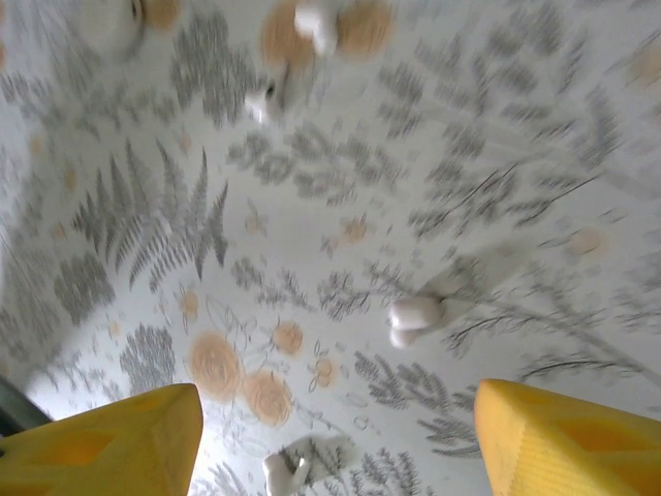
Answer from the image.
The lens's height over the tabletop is 18.2 cm.
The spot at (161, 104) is 0.0 cm above the tabletop.
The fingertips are 9.9 cm off the tabletop.
